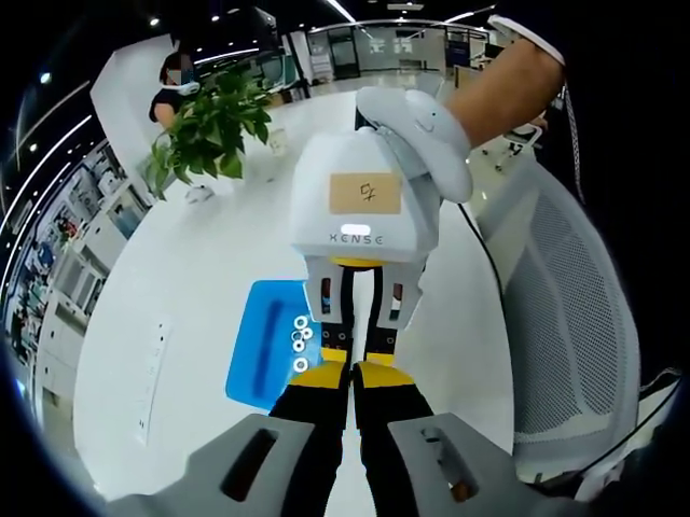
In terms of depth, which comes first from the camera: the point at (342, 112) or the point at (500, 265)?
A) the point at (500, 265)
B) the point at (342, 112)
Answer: A) the point at (500, 265)
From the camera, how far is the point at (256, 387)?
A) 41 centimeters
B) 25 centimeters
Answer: B) 25 centimeters
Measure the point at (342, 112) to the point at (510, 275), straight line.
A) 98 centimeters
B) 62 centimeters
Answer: A) 98 centimeters
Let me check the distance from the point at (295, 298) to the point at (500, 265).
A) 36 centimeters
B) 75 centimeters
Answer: A) 36 centimeters
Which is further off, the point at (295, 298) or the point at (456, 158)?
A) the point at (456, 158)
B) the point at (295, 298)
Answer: B) the point at (295, 298)
